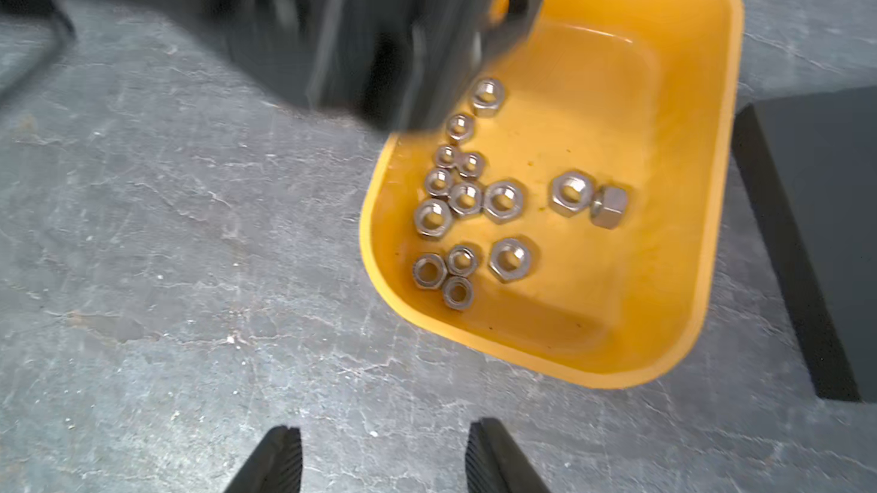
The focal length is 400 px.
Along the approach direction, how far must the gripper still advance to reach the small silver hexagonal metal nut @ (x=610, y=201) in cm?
16.2
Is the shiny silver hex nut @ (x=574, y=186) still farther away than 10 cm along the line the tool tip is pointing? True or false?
true
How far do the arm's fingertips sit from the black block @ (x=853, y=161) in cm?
30.9
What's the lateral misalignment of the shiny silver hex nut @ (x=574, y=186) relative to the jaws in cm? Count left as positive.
-12.2
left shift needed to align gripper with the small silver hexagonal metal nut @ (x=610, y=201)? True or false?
false
